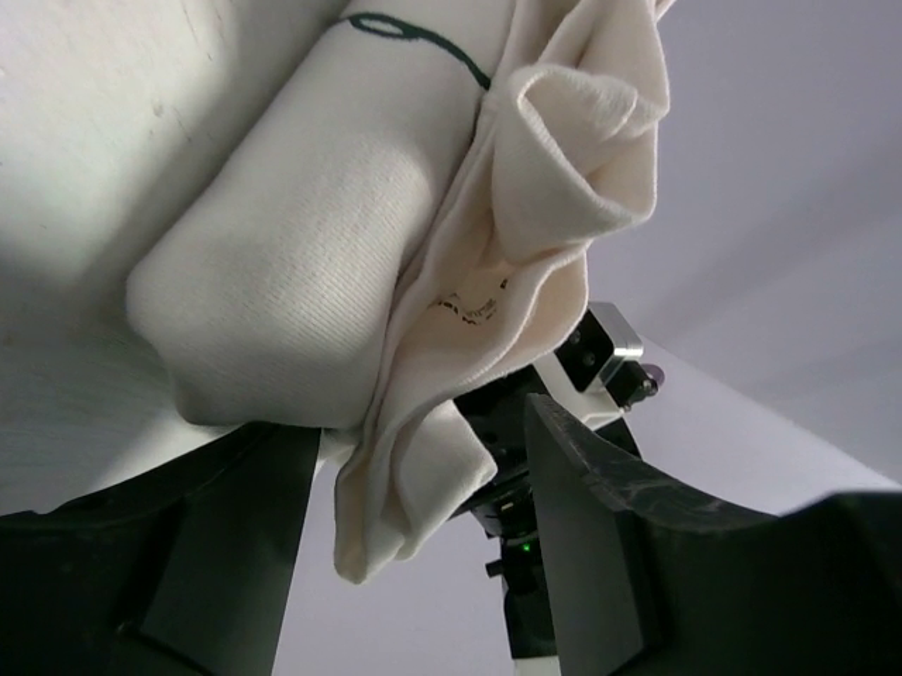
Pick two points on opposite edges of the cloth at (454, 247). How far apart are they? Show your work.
Real span ≈ 6.8 cm
Endpoints: (277, 103), (564, 336)
Span in the image = sqrt((564 - 277)^2 + (336 - 103)^2) = 370 px
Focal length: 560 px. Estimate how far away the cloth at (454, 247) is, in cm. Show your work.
Distance from the camera = focal length * real span / span in the image = 560 * 6.8 / 370 = 10.3 cm
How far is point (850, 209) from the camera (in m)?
0.487
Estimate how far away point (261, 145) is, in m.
0.087
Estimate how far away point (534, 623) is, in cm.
36.3
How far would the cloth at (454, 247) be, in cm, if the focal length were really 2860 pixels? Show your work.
Distance from the camera = focal length * real span / span in the image = 2860 * 6.8 / 370 = 52.6 cm
